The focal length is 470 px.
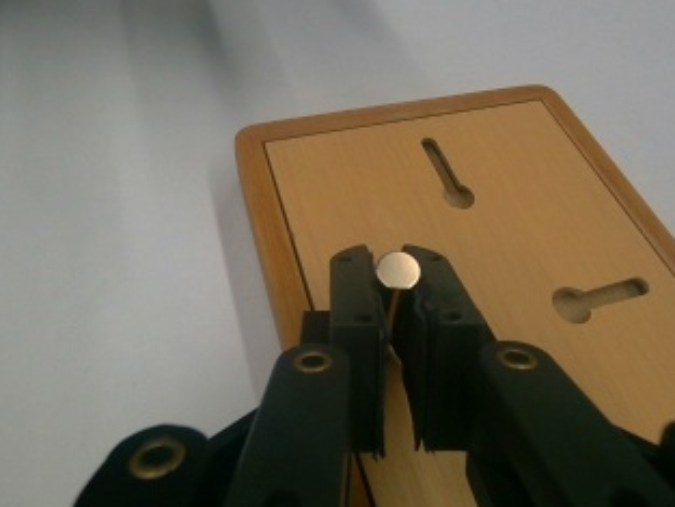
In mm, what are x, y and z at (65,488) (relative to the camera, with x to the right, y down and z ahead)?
(-63, 54, 108)

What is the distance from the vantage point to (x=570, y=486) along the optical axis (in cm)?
4.6

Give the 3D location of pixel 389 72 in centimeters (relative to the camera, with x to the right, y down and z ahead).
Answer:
(2.2, -7.6, 19.6)

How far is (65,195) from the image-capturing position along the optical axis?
0.150 meters

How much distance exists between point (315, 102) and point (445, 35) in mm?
77

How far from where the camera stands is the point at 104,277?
0.446 feet

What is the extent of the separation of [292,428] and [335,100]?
0.499 feet

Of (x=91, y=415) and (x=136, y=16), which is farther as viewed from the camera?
(x=136, y=16)

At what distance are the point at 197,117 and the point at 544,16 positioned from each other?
17.7cm

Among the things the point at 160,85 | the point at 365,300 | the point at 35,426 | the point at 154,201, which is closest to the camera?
the point at 365,300

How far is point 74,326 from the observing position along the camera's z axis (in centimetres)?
12.8

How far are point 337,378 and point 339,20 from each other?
191 millimetres

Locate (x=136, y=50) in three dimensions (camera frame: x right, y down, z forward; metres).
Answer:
(-0.081, -0.082, 0.188)

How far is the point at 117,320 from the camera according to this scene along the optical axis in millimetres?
130

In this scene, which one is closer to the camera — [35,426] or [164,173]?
[35,426]

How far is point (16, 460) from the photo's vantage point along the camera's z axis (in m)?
0.110

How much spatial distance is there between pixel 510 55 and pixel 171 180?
0.158 metres

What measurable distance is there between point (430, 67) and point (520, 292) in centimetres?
11.5

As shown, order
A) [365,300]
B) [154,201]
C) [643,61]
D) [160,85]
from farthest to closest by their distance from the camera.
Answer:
[643,61] → [160,85] → [154,201] → [365,300]

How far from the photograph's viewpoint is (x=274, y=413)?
5.8 cm

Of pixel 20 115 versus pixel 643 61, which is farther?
pixel 643 61

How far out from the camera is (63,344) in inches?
4.92

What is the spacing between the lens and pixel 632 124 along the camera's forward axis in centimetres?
19.3
